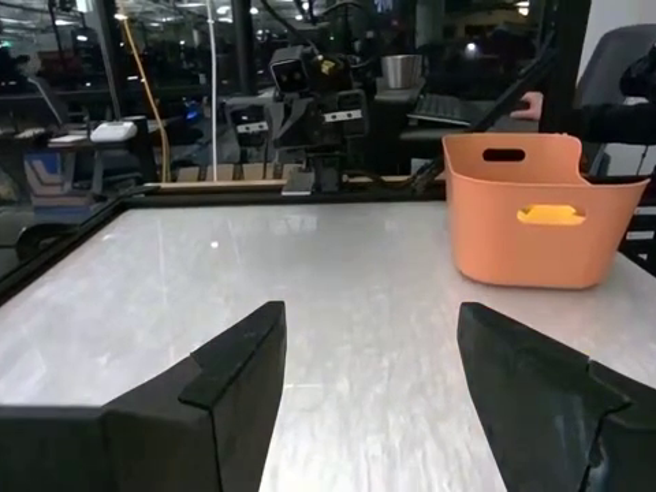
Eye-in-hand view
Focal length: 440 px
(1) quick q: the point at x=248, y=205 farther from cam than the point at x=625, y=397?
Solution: Yes.
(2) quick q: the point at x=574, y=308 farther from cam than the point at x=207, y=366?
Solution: Yes.
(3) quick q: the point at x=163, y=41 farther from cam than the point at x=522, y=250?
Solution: Yes.
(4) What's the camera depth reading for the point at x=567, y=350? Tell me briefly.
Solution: Somewhere near 7.9 centimetres.
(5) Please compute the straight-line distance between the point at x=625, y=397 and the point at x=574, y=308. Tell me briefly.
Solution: About 40.8 centimetres.
